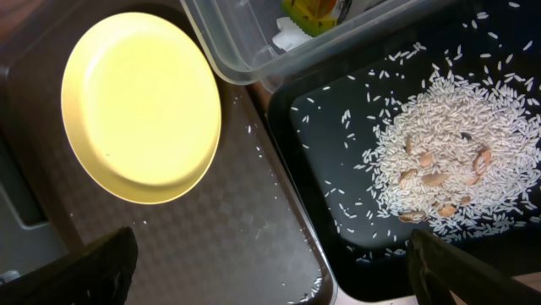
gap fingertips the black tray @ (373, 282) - 7.8in.
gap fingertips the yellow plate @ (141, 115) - 9.6in.
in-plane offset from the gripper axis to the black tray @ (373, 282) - 3.7in to the right / 5.5in down.
